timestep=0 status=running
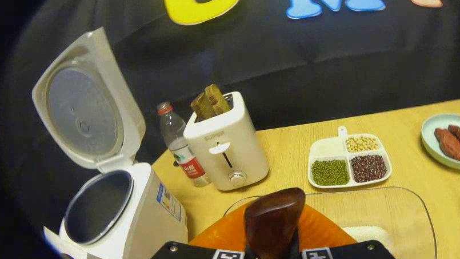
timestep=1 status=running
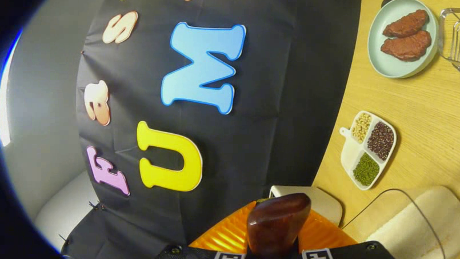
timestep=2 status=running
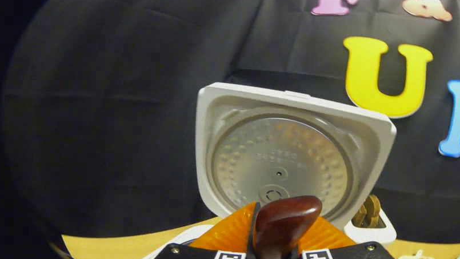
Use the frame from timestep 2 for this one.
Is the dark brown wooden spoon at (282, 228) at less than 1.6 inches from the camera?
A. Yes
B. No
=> B
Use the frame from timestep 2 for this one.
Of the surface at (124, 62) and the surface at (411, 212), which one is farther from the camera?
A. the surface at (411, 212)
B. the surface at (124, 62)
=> B
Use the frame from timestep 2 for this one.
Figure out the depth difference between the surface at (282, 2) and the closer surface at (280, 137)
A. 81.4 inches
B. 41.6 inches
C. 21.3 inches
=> C
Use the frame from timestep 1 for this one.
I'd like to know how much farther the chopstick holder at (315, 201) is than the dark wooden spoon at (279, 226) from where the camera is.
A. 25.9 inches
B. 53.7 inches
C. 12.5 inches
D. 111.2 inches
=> C
